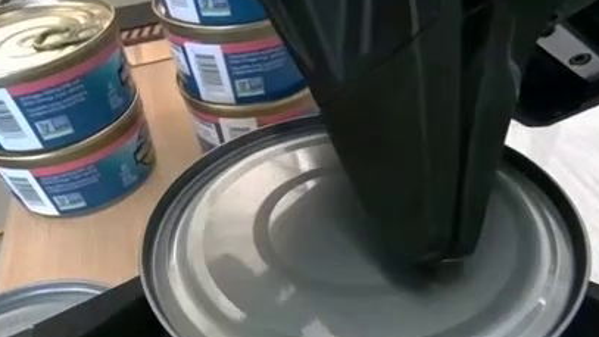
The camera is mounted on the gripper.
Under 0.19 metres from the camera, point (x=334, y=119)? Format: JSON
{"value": true}
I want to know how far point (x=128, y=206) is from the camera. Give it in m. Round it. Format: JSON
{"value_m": 0.26}
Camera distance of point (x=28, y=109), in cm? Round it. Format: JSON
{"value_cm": 21}
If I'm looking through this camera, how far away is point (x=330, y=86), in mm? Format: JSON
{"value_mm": 87}
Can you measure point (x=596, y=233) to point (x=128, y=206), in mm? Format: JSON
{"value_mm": 374}
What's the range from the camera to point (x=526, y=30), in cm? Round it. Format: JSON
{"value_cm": 9}
